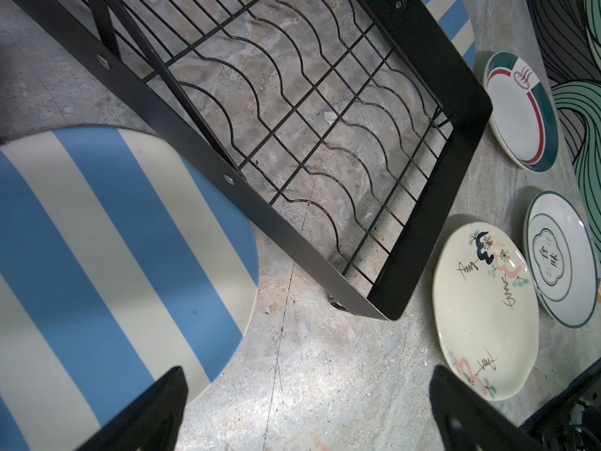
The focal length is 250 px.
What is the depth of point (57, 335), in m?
0.163
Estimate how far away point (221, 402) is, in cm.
19.8
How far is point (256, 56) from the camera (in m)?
0.244
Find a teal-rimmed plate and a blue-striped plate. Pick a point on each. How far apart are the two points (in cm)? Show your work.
Teal-rimmed plate: at (522, 121), depth ≈ 45.1 cm
Blue-striped plate: at (106, 262), depth ≈ 17.9 cm
Gap in the image plane ≈ 56.1 cm
Depth gap = 45.1 - 17.9 = 27.2 cm
Total distance = sqrt(gap in the image plane^2 + depth gap^2) = sqrt(56.1^2 + 27.2^2) = 62.3 cm
